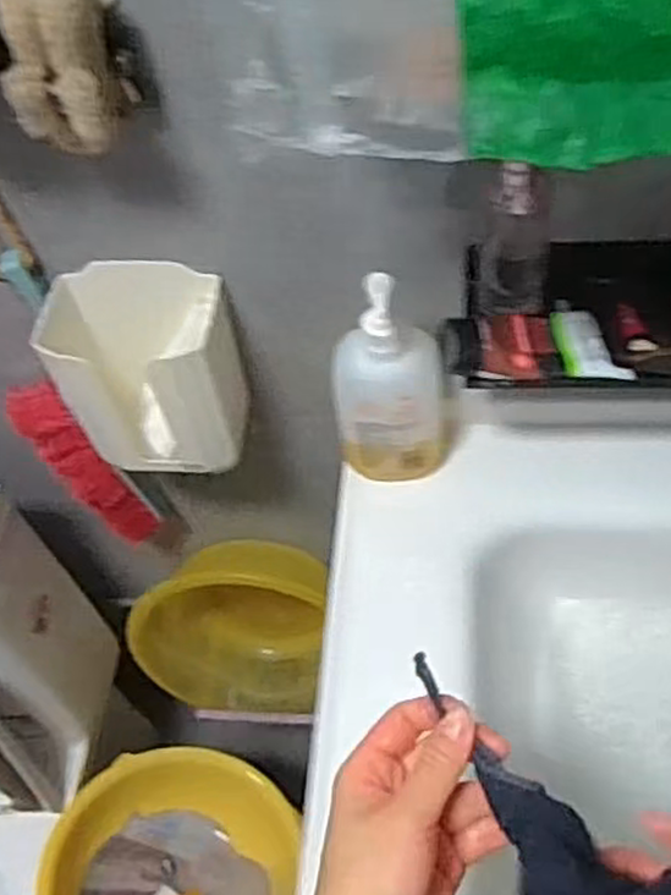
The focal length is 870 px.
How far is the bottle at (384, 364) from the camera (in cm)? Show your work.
Edge pixels: (376, 271), (406, 481)
Physical span ~ 17.0 cm
Apparent span = sqrt((406 - 376)**2 + (481 - 271)**2) = 212 px
Depth = focal length * physical span / apparent span = 870 * 17.0 / 212 = 69.8 cm
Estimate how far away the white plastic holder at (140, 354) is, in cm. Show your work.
Edge pixels: (29, 344), (239, 344)
Physical span ~ 17.8 cm
Apparent span = 239 - 29 = 210 px
Depth = focal length * physical span / apparent span = 870 * 17.8 / 210 = 73.7 cm
